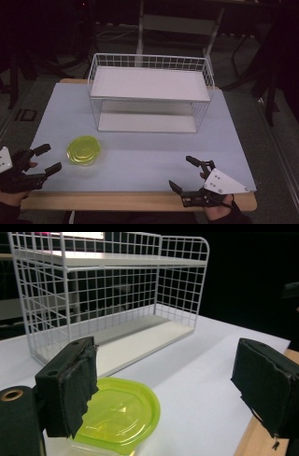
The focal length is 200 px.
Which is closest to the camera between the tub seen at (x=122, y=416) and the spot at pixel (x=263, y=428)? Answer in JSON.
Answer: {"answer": "tub seen at (x=122, y=416)"}
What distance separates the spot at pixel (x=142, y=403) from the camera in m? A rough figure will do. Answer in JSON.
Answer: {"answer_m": 0.23}
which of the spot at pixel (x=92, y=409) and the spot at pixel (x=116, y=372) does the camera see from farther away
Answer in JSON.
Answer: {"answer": "spot at pixel (x=116, y=372)"}
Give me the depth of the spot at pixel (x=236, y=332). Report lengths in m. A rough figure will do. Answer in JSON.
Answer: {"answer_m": 0.64}
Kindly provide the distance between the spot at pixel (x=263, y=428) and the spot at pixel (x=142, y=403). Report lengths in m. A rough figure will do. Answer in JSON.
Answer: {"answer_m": 0.19}
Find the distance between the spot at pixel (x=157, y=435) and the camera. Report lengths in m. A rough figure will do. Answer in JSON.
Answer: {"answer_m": 0.27}
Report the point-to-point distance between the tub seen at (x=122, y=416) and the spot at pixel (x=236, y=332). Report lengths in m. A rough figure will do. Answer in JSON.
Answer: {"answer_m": 0.54}
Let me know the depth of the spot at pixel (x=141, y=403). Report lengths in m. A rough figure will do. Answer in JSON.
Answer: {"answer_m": 0.23}
